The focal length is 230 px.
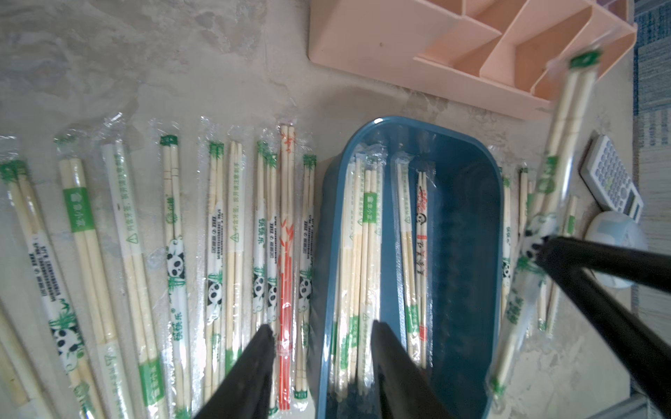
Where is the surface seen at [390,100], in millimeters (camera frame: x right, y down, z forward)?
(67, -101, 245)

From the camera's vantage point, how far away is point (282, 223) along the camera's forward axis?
0.202m

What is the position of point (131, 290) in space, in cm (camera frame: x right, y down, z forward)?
(-13.7, 5.7, 16.5)

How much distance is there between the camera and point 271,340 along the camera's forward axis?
9.4cm

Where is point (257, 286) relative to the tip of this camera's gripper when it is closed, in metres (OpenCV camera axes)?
(-0.056, 0.012, 0.095)

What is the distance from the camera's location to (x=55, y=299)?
150 mm

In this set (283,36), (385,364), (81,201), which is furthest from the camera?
(283,36)

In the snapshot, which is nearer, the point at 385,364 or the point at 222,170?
the point at 385,364

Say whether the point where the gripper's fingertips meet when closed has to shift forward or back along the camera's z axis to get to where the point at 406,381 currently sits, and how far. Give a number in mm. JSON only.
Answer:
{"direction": "back", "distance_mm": 30}

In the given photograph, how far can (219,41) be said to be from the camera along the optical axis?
190mm

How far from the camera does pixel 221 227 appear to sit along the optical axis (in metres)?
0.185

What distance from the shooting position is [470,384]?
0.208 meters

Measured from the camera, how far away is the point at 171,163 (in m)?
0.174

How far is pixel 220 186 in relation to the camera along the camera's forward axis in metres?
0.186

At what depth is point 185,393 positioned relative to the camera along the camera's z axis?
0.570 ft

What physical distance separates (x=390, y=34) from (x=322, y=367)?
0.724 feet

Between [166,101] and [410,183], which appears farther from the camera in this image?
[410,183]

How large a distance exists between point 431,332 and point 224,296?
207 millimetres

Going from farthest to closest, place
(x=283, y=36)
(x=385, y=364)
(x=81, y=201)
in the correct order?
(x=283, y=36) > (x=81, y=201) > (x=385, y=364)

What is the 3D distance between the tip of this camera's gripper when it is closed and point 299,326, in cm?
12.4

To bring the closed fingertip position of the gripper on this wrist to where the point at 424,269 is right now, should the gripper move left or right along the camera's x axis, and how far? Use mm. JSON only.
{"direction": "right", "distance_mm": 101}

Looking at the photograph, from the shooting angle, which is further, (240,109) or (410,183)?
(410,183)

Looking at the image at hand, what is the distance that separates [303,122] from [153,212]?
13.6 centimetres

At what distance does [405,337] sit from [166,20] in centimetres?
33.5

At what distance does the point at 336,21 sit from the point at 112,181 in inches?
7.35

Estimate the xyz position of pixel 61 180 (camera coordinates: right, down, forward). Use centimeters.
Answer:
(-17.5, -1.4, 15.4)

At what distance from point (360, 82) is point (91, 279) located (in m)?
0.262
